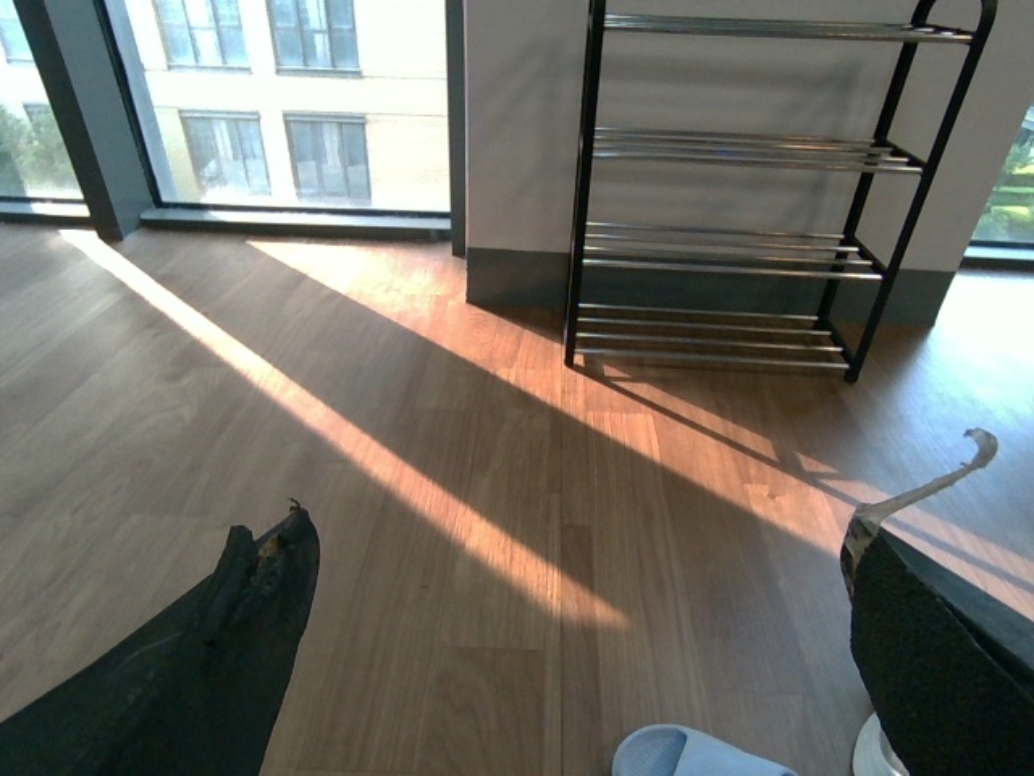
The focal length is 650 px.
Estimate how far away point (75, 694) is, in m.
0.063
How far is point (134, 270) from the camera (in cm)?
137.7
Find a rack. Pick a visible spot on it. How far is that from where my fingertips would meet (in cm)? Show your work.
Where the fingertips would meet: at (572, 533), depth ~ 10.2 cm
Rack: at (605, 330), depth ~ 123.7 cm
Ahead = object depth - fingertip depth = 123.7 - 10.2 = 113.5 cm
Right of the fingertips ~ 16.1 cm
Down from the fingertips ~ -14.8 cm
Total distance = sqrt(ahead**2 + right**2 + down**2) = sqrt(113.5**2 + 16.1**2 + (-14.8)**2) = 115.6 cm
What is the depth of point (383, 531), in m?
0.774
